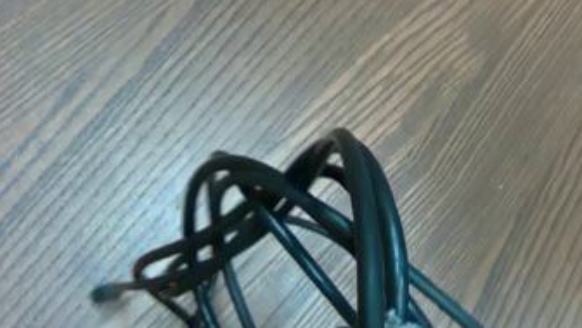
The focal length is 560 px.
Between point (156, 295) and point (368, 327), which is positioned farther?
point (156, 295)

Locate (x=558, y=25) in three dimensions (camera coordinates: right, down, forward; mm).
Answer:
(227, -118, 449)

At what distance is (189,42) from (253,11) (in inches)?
2.04

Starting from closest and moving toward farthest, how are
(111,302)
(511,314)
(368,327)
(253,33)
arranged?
(368,327) < (111,302) < (511,314) < (253,33)

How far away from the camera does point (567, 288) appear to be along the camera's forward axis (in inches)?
15.19

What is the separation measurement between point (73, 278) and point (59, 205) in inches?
1.75

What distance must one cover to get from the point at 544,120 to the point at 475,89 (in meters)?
0.062

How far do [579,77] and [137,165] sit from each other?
34.8 cm

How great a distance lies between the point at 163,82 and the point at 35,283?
144mm

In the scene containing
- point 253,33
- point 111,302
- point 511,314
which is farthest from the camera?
point 253,33

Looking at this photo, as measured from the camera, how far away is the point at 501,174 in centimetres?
40.4

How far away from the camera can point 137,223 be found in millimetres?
363

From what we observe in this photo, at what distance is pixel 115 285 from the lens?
35.2 cm

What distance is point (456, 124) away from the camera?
41.1 centimetres

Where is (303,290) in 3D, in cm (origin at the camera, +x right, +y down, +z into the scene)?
(0.9, 8.1, 36.4)

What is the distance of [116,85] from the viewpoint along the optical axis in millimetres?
386

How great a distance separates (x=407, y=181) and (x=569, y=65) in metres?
0.182

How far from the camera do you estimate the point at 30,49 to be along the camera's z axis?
385mm

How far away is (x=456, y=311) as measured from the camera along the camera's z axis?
364mm

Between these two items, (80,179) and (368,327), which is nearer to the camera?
(368,327)

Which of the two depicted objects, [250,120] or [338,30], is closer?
[250,120]

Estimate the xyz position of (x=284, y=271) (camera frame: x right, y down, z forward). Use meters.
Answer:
(-0.003, 0.069, 0.366)

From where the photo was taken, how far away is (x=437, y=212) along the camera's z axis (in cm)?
38.9
